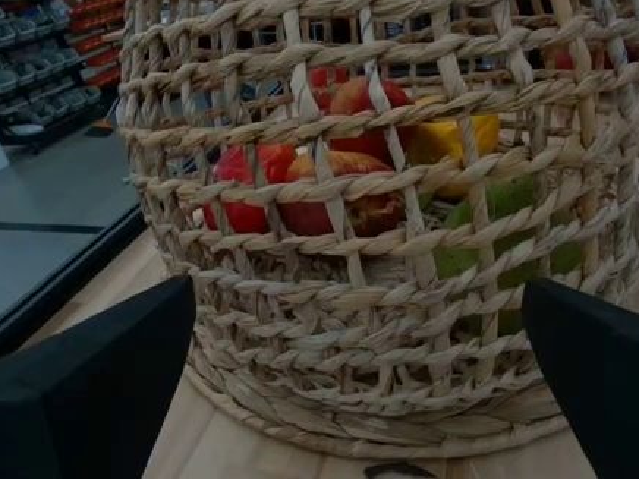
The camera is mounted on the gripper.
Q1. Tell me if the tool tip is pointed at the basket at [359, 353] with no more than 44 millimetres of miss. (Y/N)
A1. N

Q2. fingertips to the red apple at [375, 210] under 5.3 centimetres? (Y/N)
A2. N

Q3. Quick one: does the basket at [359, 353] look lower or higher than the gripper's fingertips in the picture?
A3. lower

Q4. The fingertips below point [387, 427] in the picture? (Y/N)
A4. N

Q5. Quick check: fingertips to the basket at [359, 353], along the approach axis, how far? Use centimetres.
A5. 7.7

